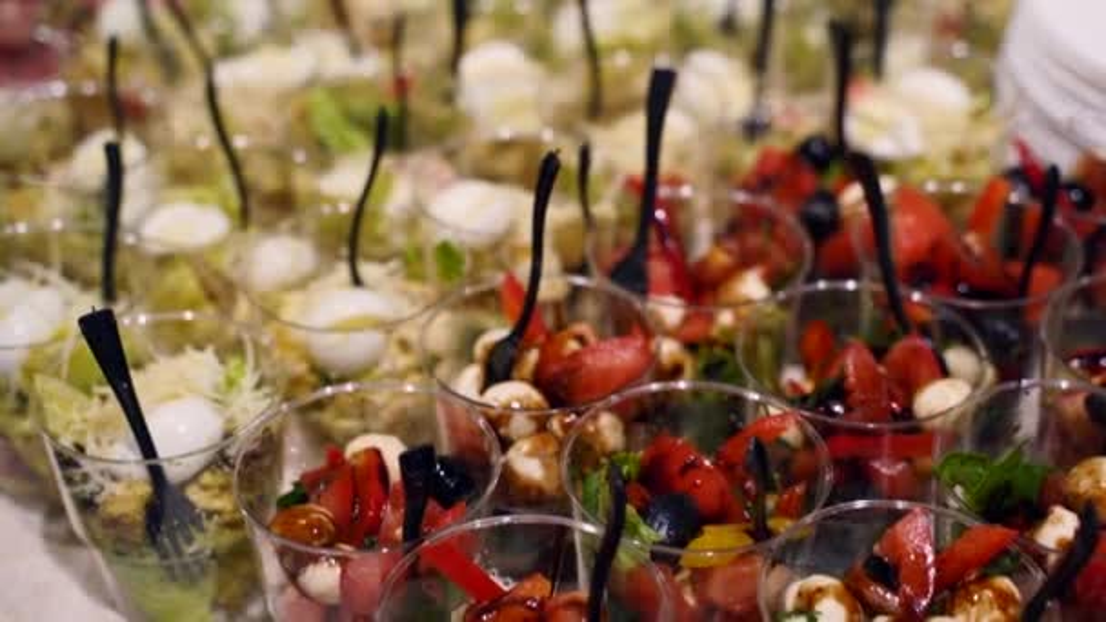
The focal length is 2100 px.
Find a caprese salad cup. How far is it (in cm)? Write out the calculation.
Position in the image: (868, 381)
Edge pixels: (759, 306), (954, 441)
Size in pixels = √((954 − 759)² + (441 − 306)²) = 237 px
Physical size ≈ 7.6 cm
Depth = focal length × physical size / size in pixels = 2100 × 7.6 / 237 = 67.3 cm
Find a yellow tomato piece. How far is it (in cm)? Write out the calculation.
Position in the image: (713, 544)
Edge pixels: (681, 562), (746, 533)
Size in pixels = √((746 − 681)² + (562 − 533)²) = 71 px
Physical size ≈ 2.0 cm
Depth = focal length × physical size / size in pixels = 2100 × 2.0 / 71 = 59.2 cm
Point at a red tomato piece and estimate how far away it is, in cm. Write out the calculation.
Position in the image: (595, 370)
Edge pixels: (539, 388), (652, 350)
Size in pixels = √((652 − 539)² + (388 − 350)²) = 119 px
Physical size ≈ 3.8 cm
Depth = focal length × physical size / size in pixels = 2100 × 3.8 / 119 = 67.1 cm
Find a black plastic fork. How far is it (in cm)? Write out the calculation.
Position in the image: (166, 495)
Edge pixels: (93, 313), (191, 579)
Size in pixels = √((191 − 93)² + (579 − 313)²) = 283 px
Physical size ≈ 8.5 cm
Depth = focal length × physical size / size in pixels = 2100 × 8.5 / 283 = 63.1 cm
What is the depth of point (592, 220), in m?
0.752
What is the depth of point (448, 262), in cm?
74.5
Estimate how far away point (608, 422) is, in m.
0.633
